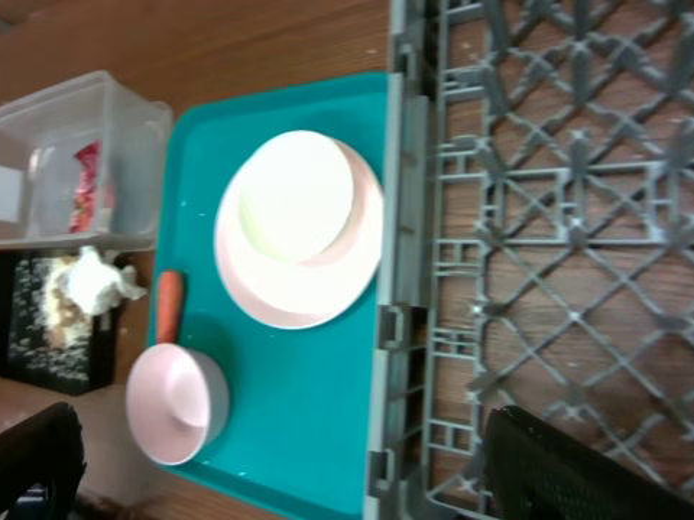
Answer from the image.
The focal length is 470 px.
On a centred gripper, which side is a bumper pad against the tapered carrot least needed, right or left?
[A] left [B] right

B

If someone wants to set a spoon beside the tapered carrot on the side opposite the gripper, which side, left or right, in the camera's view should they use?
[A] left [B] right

A

